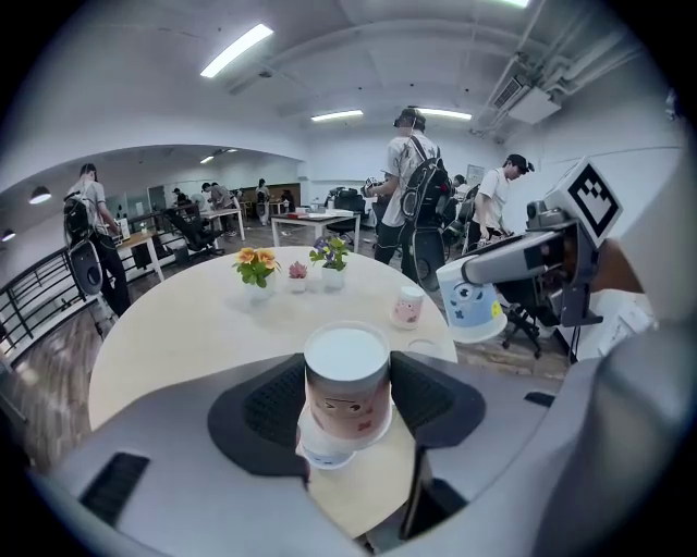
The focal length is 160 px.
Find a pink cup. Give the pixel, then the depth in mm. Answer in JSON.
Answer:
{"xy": [346, 386], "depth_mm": 74}

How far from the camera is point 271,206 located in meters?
4.582

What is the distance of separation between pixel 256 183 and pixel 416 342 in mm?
6344

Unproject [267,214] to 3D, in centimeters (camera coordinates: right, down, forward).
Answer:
(-234.9, -181.0, 446.5)

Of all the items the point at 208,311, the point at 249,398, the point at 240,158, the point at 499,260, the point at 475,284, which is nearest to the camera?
the point at 249,398

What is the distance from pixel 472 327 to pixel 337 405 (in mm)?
157

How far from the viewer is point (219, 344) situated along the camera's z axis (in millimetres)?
271

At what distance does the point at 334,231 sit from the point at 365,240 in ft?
2.601

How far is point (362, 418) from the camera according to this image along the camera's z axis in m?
0.084

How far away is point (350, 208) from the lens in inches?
145.75

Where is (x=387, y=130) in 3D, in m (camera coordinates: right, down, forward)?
(1.087, -3.880, 3.459)

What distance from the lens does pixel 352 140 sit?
3.889 meters

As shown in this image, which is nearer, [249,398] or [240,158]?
[249,398]

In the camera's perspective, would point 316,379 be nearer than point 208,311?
Yes

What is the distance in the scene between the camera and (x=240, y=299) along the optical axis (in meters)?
0.411

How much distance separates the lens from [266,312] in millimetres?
374

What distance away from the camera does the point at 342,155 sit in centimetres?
416.4

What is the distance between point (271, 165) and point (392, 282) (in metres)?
6.015
